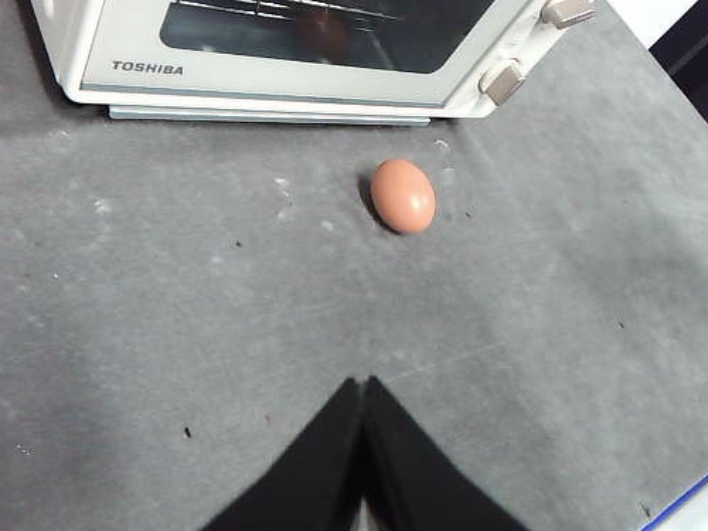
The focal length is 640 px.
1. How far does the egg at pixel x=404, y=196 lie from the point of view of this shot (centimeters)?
45.9 centimeters.
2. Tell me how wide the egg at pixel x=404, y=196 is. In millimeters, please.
48 millimeters.
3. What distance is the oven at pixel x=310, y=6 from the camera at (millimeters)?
379 millimeters.
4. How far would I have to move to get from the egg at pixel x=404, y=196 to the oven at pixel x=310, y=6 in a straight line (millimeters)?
146 millimeters.
